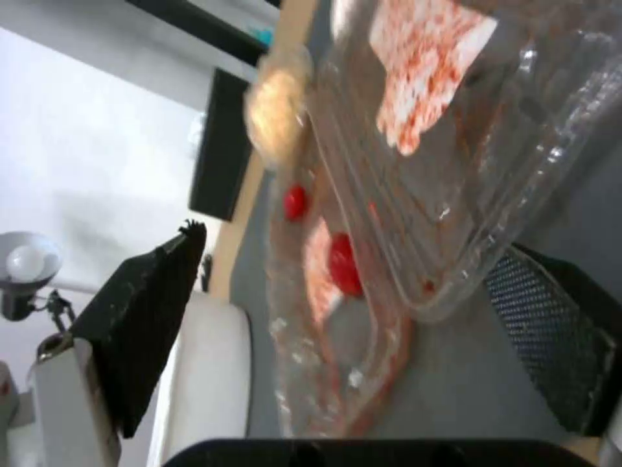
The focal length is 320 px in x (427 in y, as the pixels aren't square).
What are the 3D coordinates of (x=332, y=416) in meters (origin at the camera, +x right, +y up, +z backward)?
(0.014, -0.093, -0.212)

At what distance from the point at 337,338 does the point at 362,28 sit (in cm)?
18.6

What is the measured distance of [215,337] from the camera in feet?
1.13

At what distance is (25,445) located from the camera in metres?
0.06

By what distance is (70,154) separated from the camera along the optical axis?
696 millimetres

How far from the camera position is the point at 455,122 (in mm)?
158

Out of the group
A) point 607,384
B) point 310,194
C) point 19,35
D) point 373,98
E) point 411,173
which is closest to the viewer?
point 607,384

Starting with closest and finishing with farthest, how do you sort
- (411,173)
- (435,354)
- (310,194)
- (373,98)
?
1. (435,354)
2. (411,173)
3. (373,98)
4. (310,194)

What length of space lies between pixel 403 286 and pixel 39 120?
0.81m

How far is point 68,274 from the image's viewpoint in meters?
0.87

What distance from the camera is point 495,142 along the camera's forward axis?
136 millimetres

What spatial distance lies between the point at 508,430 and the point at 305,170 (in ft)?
0.81

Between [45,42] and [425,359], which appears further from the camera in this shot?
[45,42]

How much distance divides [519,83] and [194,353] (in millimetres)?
315

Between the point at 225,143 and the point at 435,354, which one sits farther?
the point at 225,143

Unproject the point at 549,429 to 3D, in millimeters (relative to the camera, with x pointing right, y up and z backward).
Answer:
(79, -49, -103)

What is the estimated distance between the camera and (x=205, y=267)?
87.6cm

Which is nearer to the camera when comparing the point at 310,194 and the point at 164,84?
the point at 310,194

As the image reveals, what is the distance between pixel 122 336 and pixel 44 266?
781 mm

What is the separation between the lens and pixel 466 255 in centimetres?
14.1

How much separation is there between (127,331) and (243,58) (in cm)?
79.1

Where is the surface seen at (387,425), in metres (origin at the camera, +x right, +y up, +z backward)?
(0.041, -0.078, -0.169)

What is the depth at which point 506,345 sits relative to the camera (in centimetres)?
12.0
